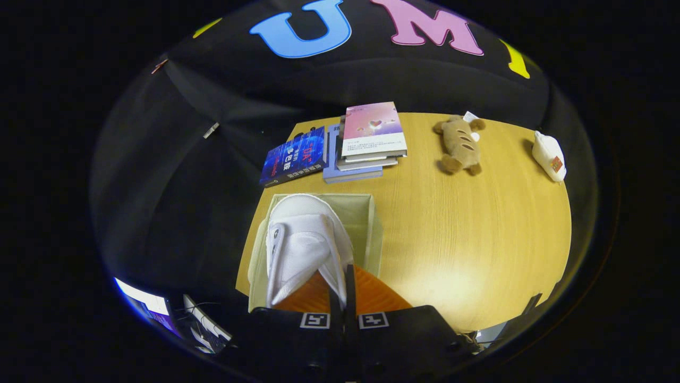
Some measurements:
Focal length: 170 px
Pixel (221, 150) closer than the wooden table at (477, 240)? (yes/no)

No

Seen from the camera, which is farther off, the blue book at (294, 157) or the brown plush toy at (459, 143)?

The blue book

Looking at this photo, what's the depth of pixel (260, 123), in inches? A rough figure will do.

~30 inches

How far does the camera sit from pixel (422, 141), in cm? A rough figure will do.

~48 centimetres

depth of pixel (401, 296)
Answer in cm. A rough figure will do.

~31 centimetres

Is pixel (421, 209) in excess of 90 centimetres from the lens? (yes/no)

No

